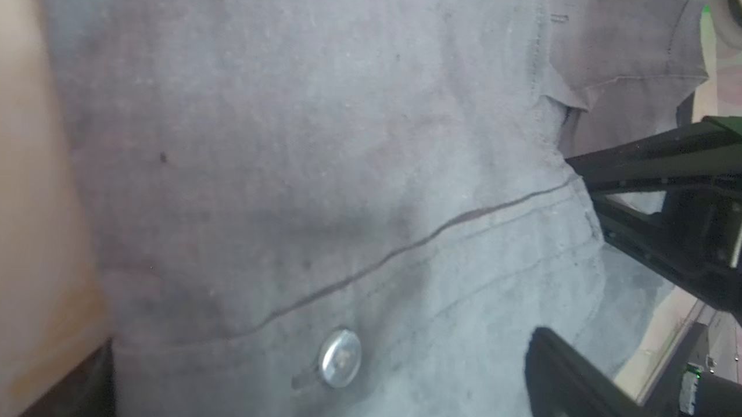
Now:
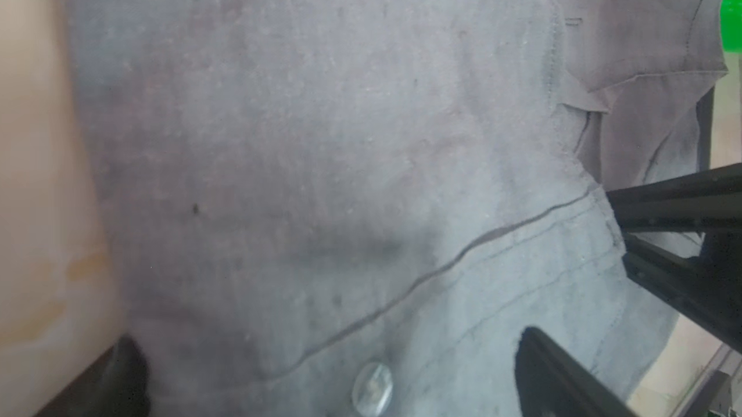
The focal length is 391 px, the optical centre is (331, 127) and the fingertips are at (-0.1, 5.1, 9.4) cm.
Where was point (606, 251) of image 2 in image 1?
[584, 242]
